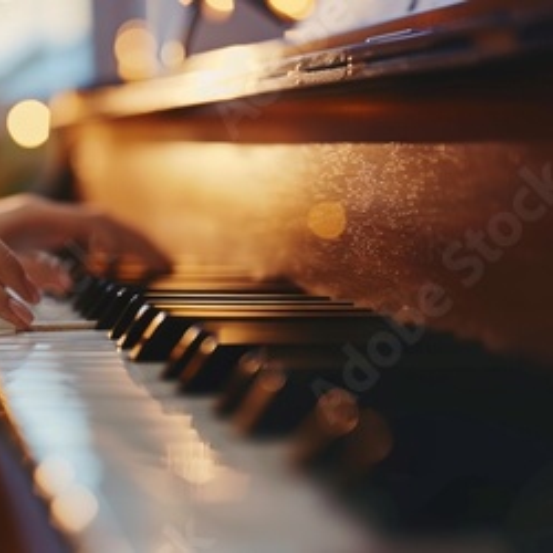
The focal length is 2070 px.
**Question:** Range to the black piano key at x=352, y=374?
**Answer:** 67.8 centimetres

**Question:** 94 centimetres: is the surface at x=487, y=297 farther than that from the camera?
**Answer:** nope

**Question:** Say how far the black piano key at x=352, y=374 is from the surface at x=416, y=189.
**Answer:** 11.6 centimetres

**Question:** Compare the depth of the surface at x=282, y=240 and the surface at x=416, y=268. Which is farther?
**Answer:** the surface at x=282, y=240

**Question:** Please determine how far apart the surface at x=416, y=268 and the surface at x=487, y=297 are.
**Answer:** 6.1 centimetres

